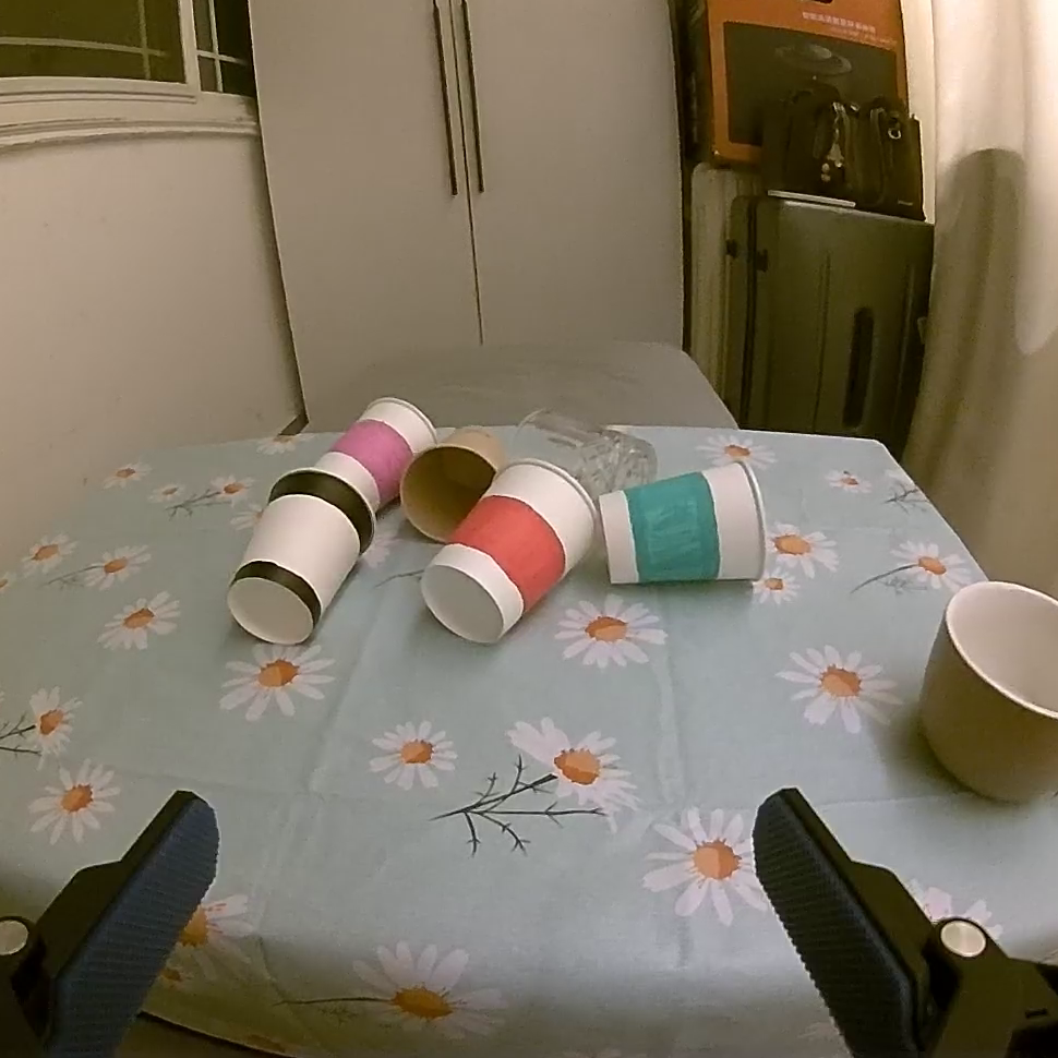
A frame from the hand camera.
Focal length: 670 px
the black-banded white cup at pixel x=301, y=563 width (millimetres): 61
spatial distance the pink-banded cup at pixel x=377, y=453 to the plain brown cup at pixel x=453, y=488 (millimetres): 62
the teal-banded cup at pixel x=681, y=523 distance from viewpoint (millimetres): 357
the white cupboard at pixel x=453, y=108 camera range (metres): 1.213
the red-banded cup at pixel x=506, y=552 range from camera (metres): 0.345
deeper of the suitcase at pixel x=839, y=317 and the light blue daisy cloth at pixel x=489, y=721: suitcase
